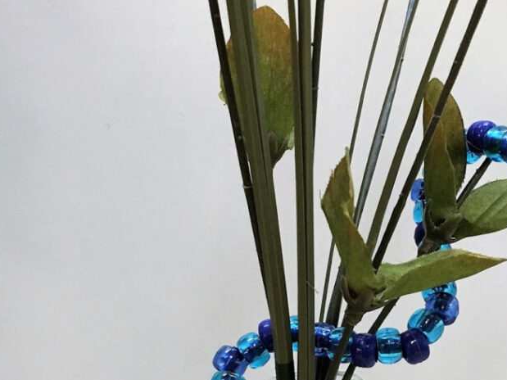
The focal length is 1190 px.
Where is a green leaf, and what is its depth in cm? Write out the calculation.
Pixel: (272, 78)
Edges: (264, 6), (281, 158)
Size in pixels = √((281 - 264)² + (158 - 6)²) = 153 px
Actual size ≈ 4.0 cm
Depth = focal length × actual size / size in pixels = 1190 × 4.0 / 153 = 31.1 cm
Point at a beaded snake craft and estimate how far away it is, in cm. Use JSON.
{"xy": [491, 141], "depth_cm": 30.0}
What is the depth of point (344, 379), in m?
0.317
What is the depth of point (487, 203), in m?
0.300
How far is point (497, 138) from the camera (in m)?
0.298
